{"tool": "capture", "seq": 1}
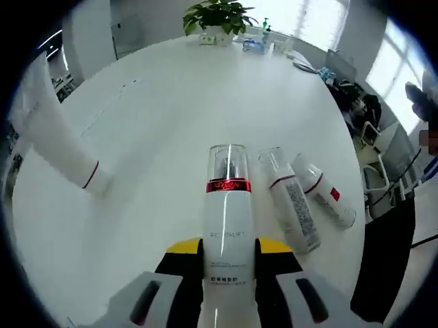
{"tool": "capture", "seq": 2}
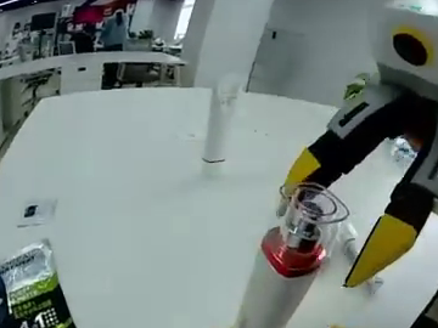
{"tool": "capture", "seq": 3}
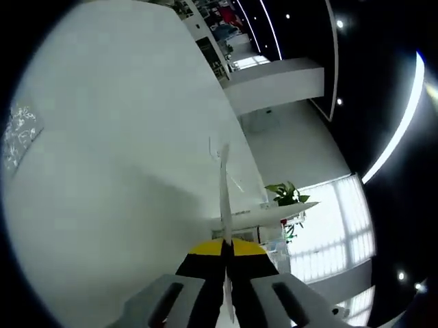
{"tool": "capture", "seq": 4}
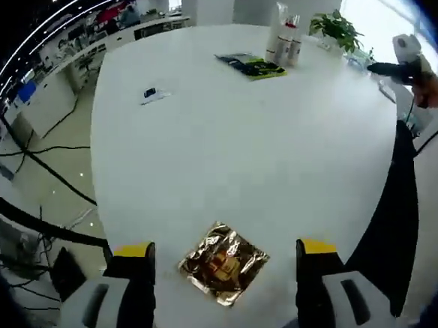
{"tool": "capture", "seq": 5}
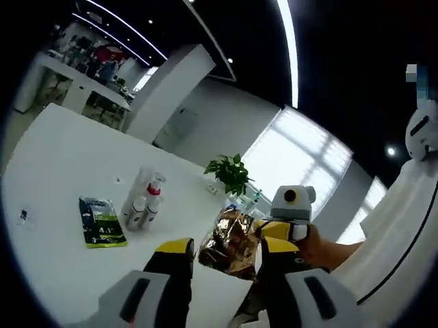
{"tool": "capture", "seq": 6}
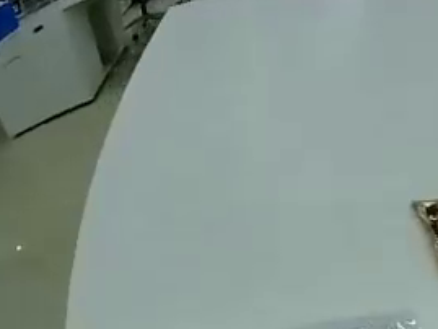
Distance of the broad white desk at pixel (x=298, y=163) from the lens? 231 millimeters.
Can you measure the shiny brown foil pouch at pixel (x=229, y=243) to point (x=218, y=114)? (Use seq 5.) 3176 millimeters.
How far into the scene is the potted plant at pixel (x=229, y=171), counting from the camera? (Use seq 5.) 1080 millimeters.
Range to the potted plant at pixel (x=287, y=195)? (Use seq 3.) 1004 millimeters.
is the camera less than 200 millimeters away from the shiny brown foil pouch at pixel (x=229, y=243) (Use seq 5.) Yes.
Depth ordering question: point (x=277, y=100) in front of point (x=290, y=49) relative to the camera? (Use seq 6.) Yes.
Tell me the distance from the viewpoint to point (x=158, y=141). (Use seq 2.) 580 millimeters.
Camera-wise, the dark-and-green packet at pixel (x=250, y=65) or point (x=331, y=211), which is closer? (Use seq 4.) Point (x=331, y=211).
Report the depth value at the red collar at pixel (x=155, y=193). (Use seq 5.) 342 millimeters.
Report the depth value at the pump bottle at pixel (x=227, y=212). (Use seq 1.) 102 millimeters.
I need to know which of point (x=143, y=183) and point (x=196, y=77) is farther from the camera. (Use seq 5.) Point (x=196, y=77).
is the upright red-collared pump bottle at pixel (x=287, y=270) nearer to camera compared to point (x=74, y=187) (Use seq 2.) Yes.
